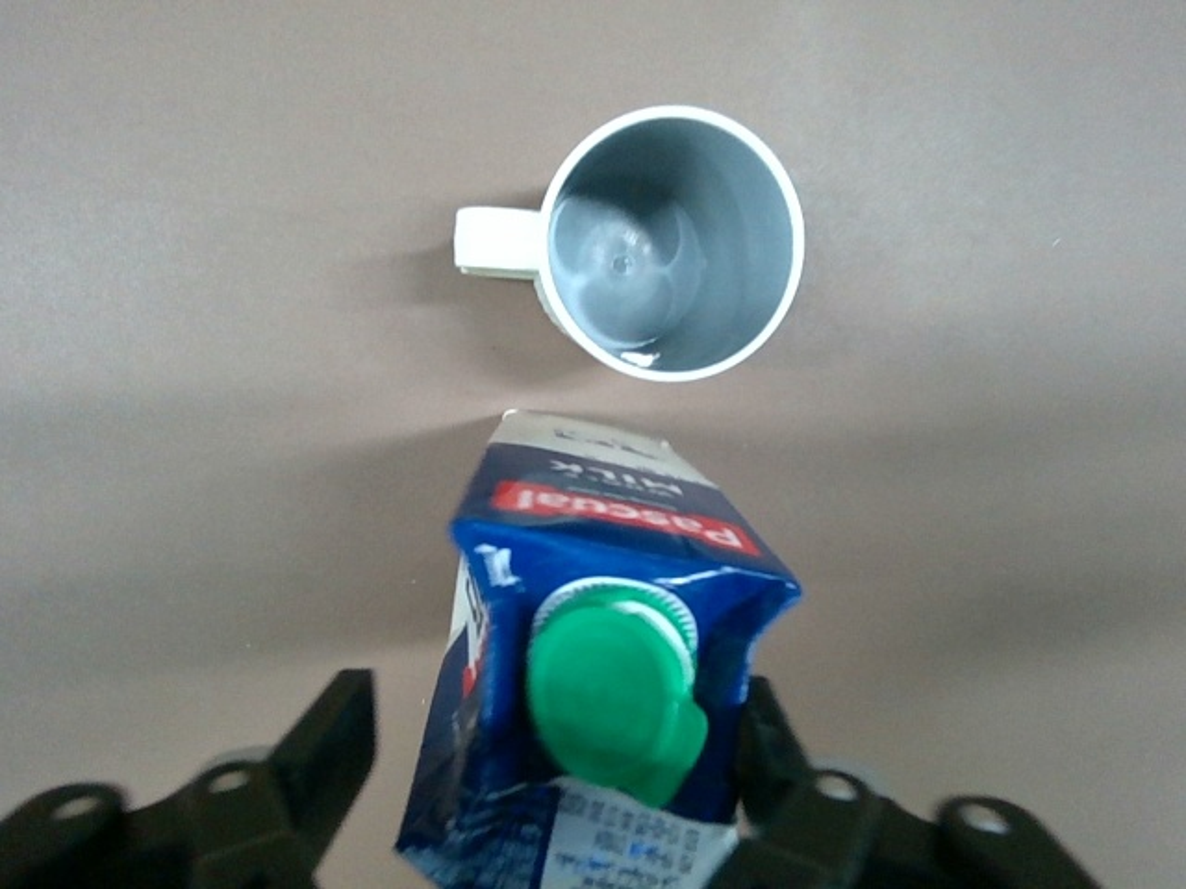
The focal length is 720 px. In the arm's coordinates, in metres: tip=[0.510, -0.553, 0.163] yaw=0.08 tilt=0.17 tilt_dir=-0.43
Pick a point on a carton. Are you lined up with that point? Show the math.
Carton: pixel (612, 538)
Spot straight below the gripper: (553, 723)
Offset right in the image ≈ 0.013 m
Offset up in the image ≈ 0.047 m
Image right, in the arm's axes = (cos(yaw), sin(yaw)) = (cos(0.08), sin(0.08)) = (0.997, 0.080)
Image up, in the arm's axes = (-sin(yaw), cos(yaw)) = (-0.080, 0.997)
Move = offset right × image right + offset up × image up = 0.013 × (0.997, 0.080) + 0.047 × (-0.080, 0.997) = (0.009, 0.048) m
New position = tip + move = (0.510, -0.553) + (0.009, 0.048) = (0.519, -0.505) m
Length of the move = √(0.009² + 0.048²) = 0.049 m
Lined up (within 0.02 m)? 0.049 ≥ 0.02, so no
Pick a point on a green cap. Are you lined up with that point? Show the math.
Green cap: pixel (612, 697)
Spot straight below the gripper: (553, 723)
Offset right in the image ≈ 0.009 m
Offset up in the image ≈ 0.022 m
Image right, in the arm's axes = (cos(yaw), sin(yaw)) = (cos(0.08), sin(0.08)) = (0.997, 0.080)
Image up, in the arm's axes = (-sin(yaw), cos(yaw)) = (-0.080, 0.997)
Move = offset right × image right + offset up × image up = 0.009 × (0.997, 0.080) + 0.022 × (-0.080, 0.997) = (0.007, 0.023) m
New position = tip + move = (0.510, -0.553) + (0.007, 0.023) = (0.517, -0.530) m
Length of the move = √(0.007² + 0.023²) = 0.024 m
Lined up (within 0.02 m)? 0.024 ≥ 0.02, so no
